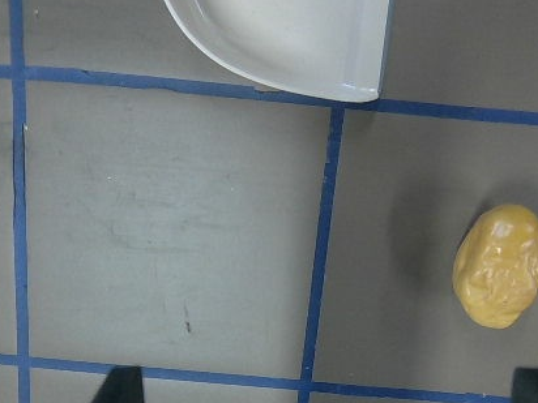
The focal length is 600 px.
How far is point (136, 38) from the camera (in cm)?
44.8
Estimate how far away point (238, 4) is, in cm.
44.7
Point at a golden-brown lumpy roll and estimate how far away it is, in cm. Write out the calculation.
Location: (498, 265)
Edges: (482, 325), (516, 205)
Size in the image = sqrt((516 - 482)**2 + (325 - 205)**2) = 125 px
Physical size ~ 9.3 cm
Depth = focal length * physical size / size in the image = 600 * 9.3 / 125 = 44.6 cm
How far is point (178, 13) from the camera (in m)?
0.44
